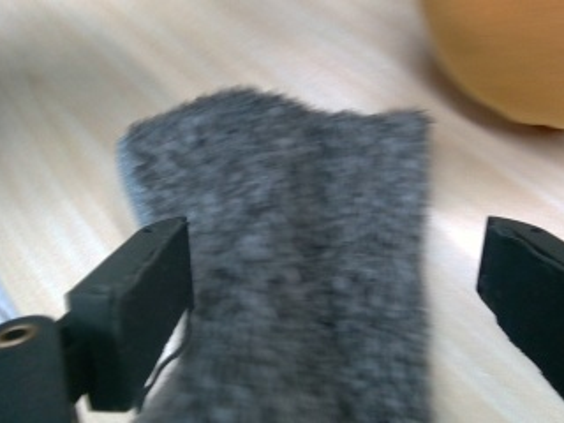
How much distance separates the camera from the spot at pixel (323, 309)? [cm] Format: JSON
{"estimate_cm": 14.2}

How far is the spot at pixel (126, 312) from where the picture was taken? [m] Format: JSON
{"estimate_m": 0.066}

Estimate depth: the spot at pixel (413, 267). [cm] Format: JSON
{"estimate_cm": 14.8}

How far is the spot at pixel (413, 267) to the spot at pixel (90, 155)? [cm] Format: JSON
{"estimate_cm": 16.3}

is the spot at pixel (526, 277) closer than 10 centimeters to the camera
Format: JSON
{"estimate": true}

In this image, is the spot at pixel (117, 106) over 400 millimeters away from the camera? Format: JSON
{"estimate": false}

